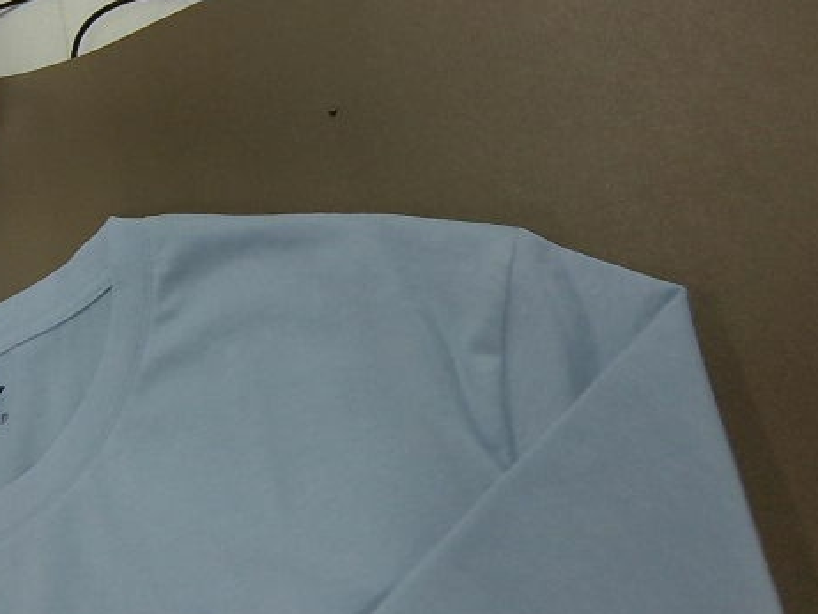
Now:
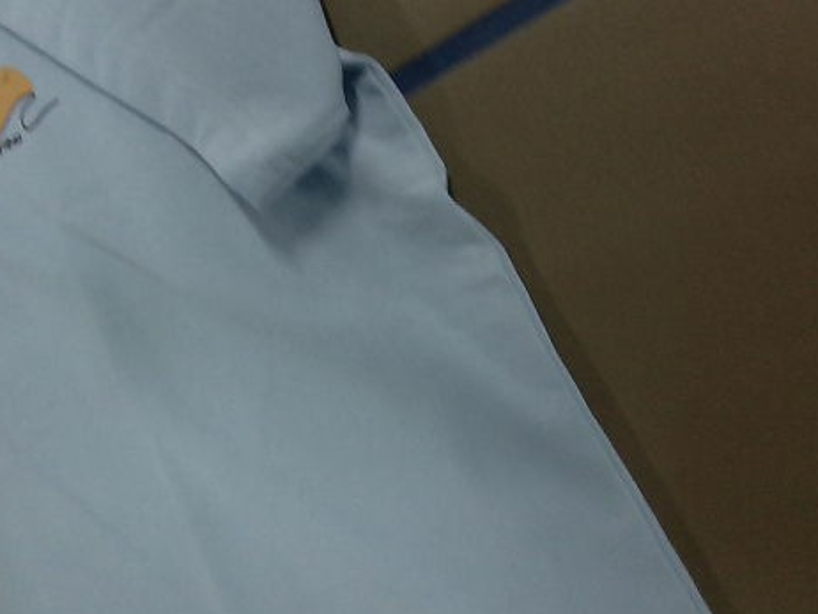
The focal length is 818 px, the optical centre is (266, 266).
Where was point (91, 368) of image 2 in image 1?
out of view
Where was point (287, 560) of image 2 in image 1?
out of view
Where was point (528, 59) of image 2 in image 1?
out of view
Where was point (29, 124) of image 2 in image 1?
out of view
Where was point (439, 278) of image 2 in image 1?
out of view
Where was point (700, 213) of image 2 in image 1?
out of view
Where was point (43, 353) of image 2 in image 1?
out of view
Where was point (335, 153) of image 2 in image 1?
out of view
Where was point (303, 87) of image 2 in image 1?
out of view
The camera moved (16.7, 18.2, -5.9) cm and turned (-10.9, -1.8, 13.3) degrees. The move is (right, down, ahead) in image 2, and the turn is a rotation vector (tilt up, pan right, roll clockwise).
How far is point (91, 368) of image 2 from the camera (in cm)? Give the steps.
In image 1: out of view, so can't triangulate
Estimated depth: about 31.6 cm
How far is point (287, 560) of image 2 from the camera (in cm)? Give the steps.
In image 1: out of view, so can't triangulate
Estimated depth: about 28.0 cm
